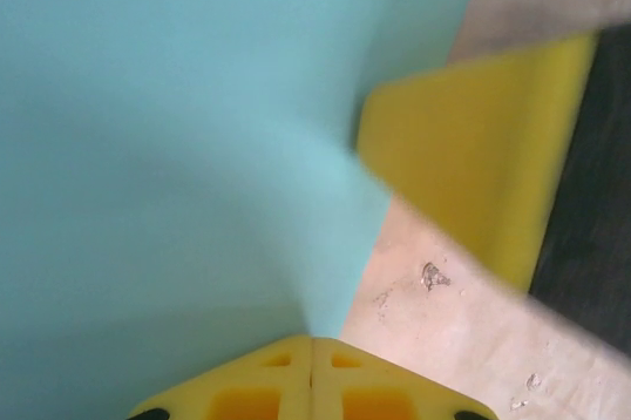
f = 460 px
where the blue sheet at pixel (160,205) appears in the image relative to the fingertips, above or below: above
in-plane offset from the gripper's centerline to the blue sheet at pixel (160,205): 23 millimetres to the left, then 39 millimetres up
